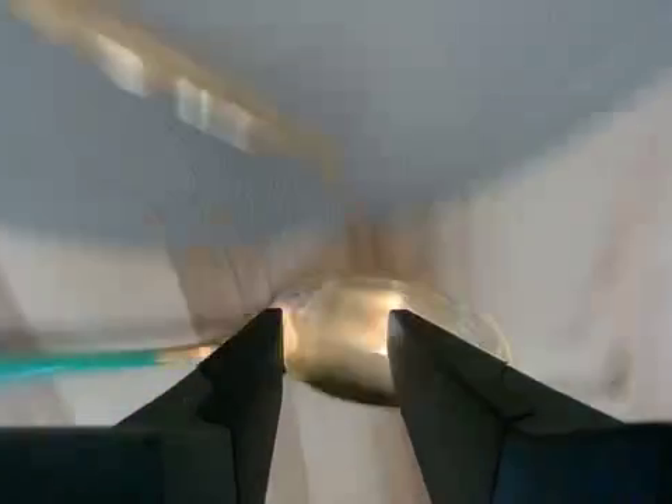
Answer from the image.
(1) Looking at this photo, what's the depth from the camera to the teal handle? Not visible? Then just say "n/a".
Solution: 127 millimetres from the camera.
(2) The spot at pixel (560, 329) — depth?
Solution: Around 148 millimetres.
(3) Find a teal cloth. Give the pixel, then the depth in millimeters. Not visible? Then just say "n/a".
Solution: n/a
